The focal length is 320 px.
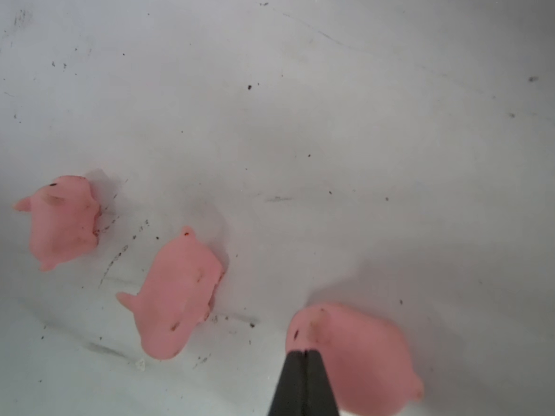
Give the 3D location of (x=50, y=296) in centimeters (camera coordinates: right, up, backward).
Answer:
(-13.8, -5.0, -20.9)

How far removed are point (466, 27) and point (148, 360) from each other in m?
0.204

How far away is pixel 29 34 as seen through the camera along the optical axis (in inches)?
9.76

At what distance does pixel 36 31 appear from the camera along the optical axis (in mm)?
244

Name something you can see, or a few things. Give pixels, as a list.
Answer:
- pink plastic pig (364, 361)

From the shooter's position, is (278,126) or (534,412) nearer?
(534,412)

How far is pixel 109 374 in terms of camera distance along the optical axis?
18.2cm

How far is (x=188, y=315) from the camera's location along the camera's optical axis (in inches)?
5.44

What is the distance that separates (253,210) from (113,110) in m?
0.116

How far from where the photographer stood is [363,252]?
127 mm

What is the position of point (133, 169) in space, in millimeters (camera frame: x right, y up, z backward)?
(-81, 21, -187)

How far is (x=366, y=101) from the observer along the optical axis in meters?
0.130

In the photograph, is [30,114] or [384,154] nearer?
[384,154]

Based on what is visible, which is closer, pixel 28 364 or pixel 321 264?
pixel 321 264

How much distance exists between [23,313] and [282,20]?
23.1 centimetres

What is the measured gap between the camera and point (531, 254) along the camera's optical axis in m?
0.102

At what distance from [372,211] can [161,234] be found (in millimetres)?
111

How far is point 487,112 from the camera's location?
0.110m
